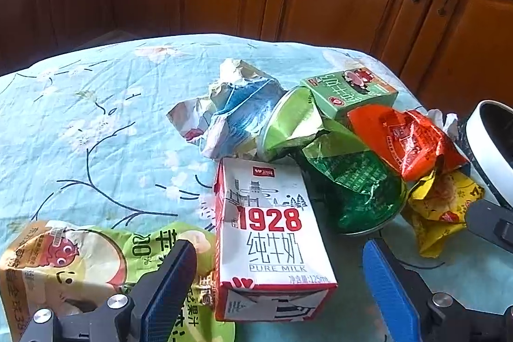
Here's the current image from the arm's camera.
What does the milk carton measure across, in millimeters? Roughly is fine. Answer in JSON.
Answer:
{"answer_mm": 42}
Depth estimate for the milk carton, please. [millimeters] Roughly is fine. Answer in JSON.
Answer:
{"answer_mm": 108}
